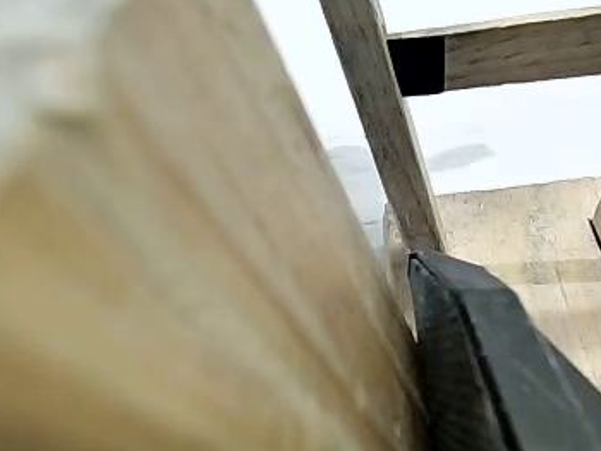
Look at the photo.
For pixel x=198, y=96 versus the gripped leg located at x=93, y=273, the deeper object is pixel x=198, y=96.
The picture puts pixel x=263, y=244 at a depth of 58 mm.
Pixel x=241, y=251 has a depth from the camera of 53 mm.
The camera sees pixel x=249, y=345 at a depth of 50 mm.
Depth comparison of pixel x=528, y=48 and pixel x=105, y=30: the farther is pixel x=528, y=48.
The estimated depth of pixel x=165, y=192 from the camera is 44 mm.
The distance from the gripped leg located at x=93, y=273 to pixel x=263, y=244 is 27 mm.
